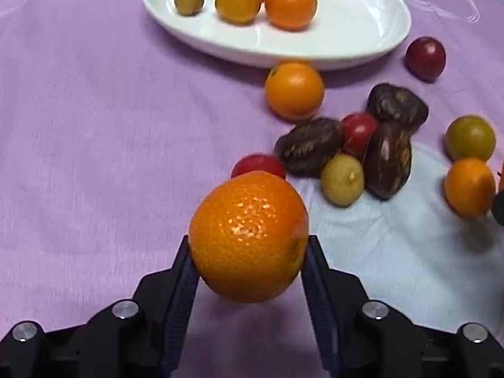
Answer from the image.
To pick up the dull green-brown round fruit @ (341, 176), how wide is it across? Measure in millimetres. My estimate is 27 mm.
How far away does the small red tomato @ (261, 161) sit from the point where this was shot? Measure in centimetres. The camera is 17.7 cm from the small red tomato @ (261, 161).
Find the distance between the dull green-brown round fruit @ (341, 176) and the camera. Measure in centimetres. Approximately 18.0 cm.
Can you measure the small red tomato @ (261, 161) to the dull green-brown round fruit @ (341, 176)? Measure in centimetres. The distance is about 4.5 cm.
